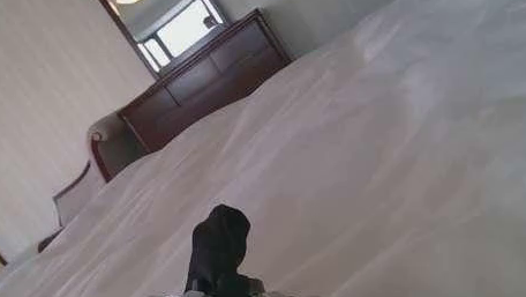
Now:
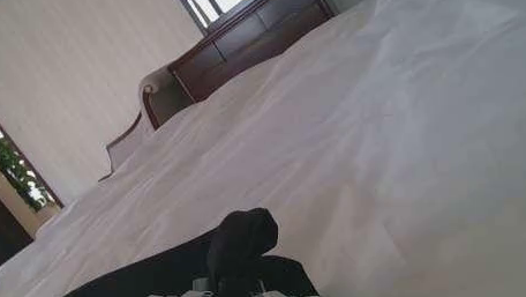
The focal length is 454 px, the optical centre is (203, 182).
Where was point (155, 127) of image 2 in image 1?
[106, 178]
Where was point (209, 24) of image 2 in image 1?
[160, 69]
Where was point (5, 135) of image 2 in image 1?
out of view
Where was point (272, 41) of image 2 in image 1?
[227, 85]
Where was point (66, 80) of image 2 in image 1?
[8, 128]
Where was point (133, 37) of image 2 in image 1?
[80, 82]
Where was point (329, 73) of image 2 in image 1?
[330, 129]
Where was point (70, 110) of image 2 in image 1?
[13, 159]
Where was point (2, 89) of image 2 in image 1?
out of view
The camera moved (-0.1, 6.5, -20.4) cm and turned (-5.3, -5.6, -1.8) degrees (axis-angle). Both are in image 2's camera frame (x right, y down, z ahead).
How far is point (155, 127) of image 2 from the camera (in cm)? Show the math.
In image 1: (106, 178)
Lens distortion: small
Without the rotation = (106, 178) rotated by (5.3, 5.6, 1.8) degrees = (152, 134)
Shift in y = 134 − 127 = 7 px, too small to triangulate
Depth ≈ 317.9 cm
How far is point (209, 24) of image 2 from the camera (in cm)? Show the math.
In image 1: (160, 69)
Lens distortion: small
Without the rotation = (160, 69) rotated by (5.3, 5.6, 1.8) degrees = (208, 23)
Shift in x = 208 − 209 = -1 px, too small to triangulate
Depth ≈ 345.3 cm
